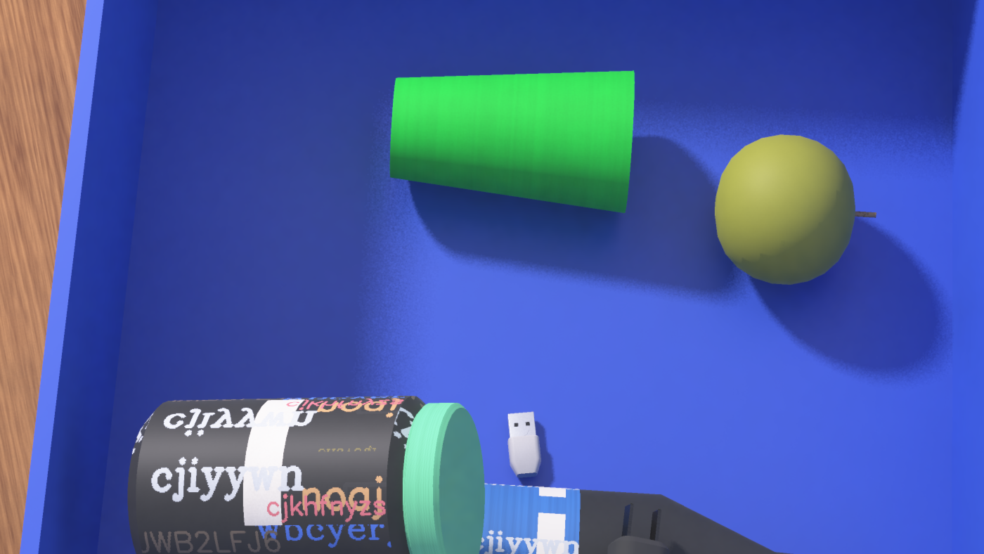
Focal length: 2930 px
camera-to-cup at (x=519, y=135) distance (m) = 1.33
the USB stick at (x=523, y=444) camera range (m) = 1.33
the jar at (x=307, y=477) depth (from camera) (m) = 1.16
